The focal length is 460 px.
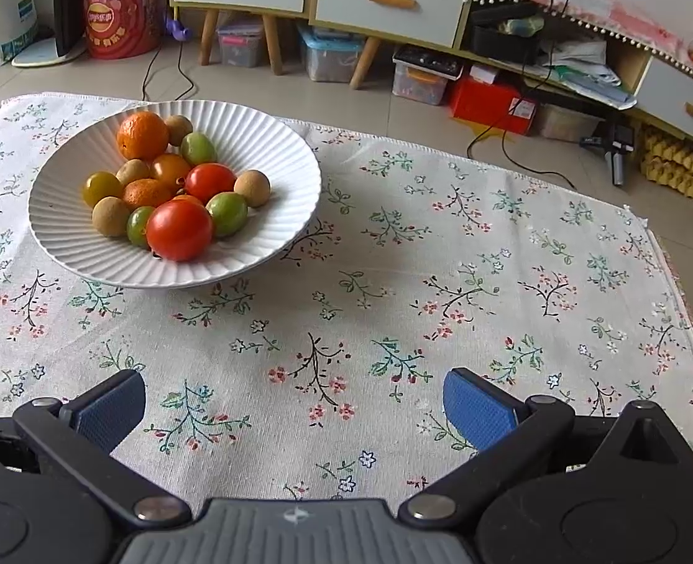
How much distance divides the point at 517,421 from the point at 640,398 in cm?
27.4

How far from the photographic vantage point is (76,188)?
0.29m

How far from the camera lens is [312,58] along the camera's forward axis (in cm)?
115.6

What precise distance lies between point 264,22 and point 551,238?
3.367ft

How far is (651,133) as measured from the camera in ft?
3.75

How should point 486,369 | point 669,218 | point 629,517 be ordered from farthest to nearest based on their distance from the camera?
point 669,218 → point 486,369 → point 629,517

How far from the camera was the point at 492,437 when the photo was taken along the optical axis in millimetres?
103

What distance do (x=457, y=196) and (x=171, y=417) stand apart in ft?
0.98

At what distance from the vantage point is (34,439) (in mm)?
64

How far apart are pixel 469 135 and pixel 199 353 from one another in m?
1.06

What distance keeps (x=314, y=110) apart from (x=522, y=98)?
563 mm

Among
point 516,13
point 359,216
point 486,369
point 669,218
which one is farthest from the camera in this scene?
point 669,218

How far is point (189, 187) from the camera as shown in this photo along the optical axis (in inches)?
11.95

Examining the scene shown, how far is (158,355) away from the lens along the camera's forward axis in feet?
0.84

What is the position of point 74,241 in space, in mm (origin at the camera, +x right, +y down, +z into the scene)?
(-171, -25, 257)

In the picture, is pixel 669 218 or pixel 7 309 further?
pixel 669 218

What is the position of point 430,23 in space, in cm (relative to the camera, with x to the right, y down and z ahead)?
(22.4, -63.3, 101.2)

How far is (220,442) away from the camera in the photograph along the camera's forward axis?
0.748ft

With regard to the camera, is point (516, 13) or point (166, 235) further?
point (516, 13)

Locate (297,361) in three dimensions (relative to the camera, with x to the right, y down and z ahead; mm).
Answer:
(-29, 47, 270)

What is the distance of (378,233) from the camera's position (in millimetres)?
355

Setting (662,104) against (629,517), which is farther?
(662,104)

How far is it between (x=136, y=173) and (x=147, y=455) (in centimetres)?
19.8
